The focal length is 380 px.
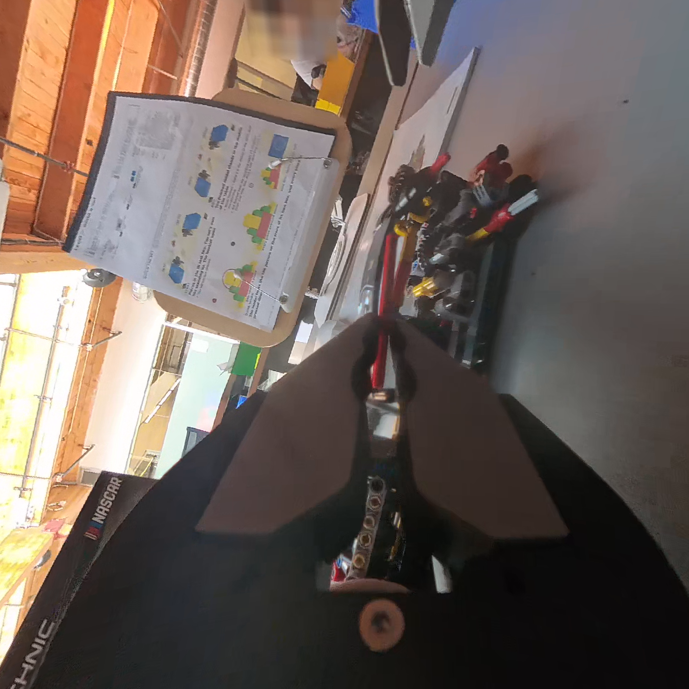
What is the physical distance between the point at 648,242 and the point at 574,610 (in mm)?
109

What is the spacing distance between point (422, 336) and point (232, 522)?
2.88 inches

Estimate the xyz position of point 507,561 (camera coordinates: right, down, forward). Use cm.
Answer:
(2.6, 3.5, 5.7)

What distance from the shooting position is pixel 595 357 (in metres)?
0.12

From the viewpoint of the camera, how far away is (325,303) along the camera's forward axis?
66.3cm

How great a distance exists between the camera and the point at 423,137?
375 millimetres

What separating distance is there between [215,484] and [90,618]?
0.02 metres

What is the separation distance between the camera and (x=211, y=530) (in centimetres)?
6.7

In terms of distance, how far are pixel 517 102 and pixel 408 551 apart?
0.25 metres

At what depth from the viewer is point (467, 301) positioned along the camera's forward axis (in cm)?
17.9

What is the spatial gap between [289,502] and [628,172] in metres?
0.15

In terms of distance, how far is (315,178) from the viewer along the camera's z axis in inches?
21.17

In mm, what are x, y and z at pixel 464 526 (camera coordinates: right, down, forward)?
(21, 31, 63)

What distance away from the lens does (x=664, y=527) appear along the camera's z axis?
0.270ft

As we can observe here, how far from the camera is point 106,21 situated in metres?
4.77

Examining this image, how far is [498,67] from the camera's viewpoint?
262 mm

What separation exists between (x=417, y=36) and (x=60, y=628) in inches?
7.24

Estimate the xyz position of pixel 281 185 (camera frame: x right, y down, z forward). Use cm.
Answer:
(-8.3, -22.2, 55.9)
